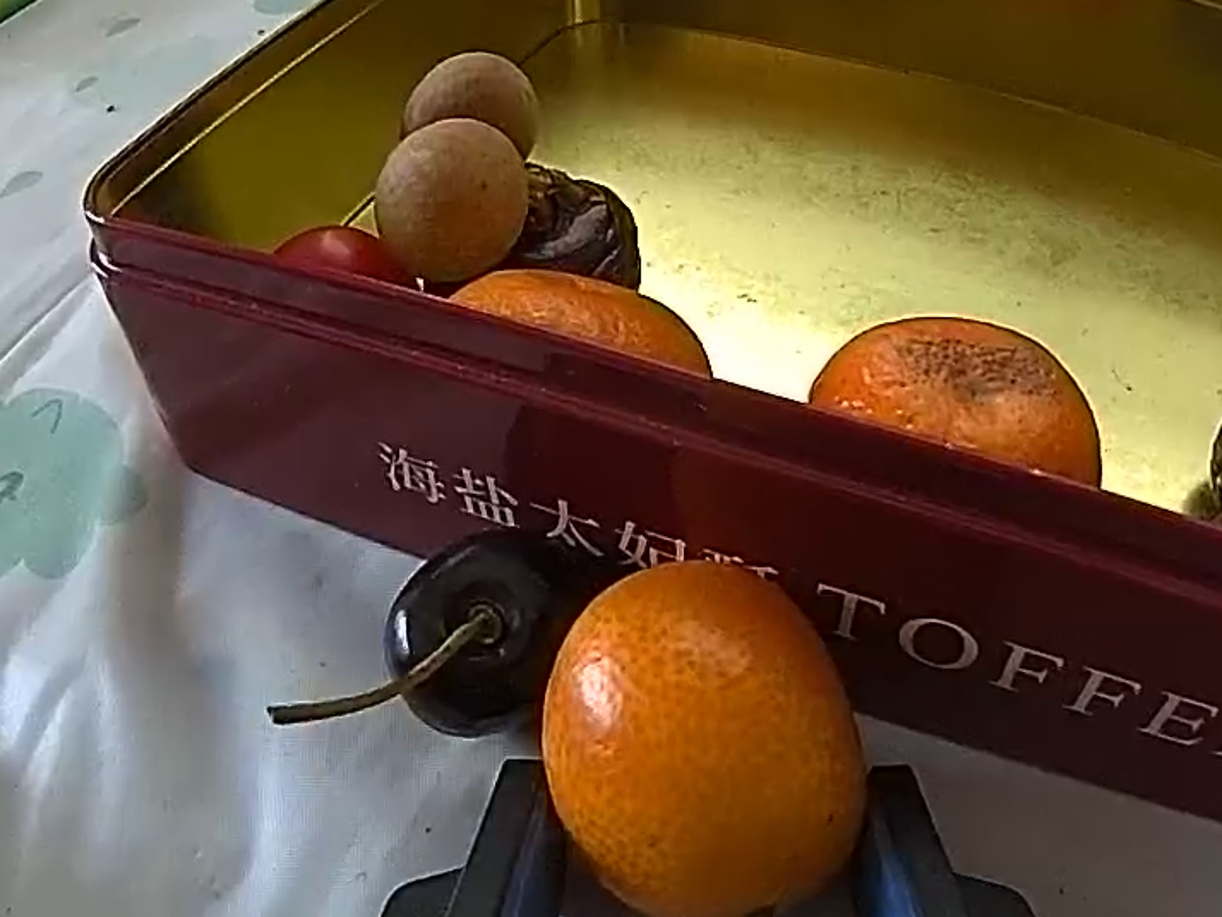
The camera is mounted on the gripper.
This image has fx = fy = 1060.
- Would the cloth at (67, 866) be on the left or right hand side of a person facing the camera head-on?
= right
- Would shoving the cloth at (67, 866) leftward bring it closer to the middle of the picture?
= no
